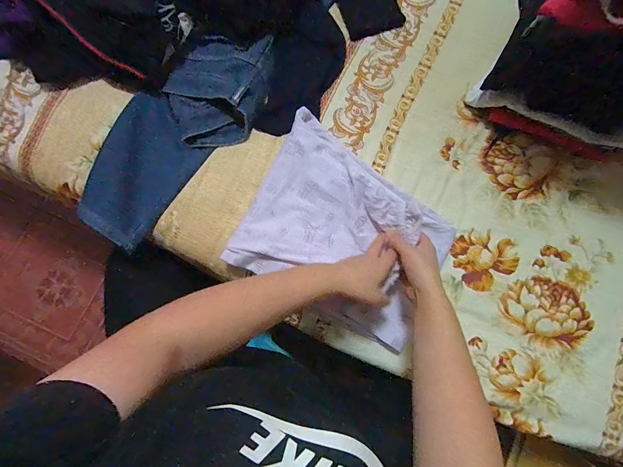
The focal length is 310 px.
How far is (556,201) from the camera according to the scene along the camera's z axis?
57.2cm

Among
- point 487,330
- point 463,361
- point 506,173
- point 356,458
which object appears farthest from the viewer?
point 506,173

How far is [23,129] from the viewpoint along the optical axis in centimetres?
58.3

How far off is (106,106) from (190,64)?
0.569ft

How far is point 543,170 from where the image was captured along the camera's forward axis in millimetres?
580

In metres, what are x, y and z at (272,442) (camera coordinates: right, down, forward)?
(-0.030, 0.157, 0.235)

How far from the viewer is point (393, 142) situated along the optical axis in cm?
58.4

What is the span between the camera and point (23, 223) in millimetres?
984

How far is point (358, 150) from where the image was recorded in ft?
1.888

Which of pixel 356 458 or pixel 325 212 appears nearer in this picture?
pixel 356 458

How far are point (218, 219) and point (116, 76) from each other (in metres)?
0.336

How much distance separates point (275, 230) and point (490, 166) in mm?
415

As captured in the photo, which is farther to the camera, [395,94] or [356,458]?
[395,94]

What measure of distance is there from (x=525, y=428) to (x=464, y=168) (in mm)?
442

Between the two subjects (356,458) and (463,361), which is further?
(463,361)

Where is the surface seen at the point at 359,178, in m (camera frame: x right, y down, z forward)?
(0.080, -0.092, 0.524)

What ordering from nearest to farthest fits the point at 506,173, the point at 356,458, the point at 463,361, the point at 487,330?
the point at 356,458
the point at 463,361
the point at 487,330
the point at 506,173

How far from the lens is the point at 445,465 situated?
291mm

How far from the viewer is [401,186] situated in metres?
0.564

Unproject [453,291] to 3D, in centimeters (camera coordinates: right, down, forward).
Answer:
(24.3, 9.9, 53.4)

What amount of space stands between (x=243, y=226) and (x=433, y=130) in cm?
39.7

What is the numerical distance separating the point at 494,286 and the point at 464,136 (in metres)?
0.286

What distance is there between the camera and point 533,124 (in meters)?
0.581
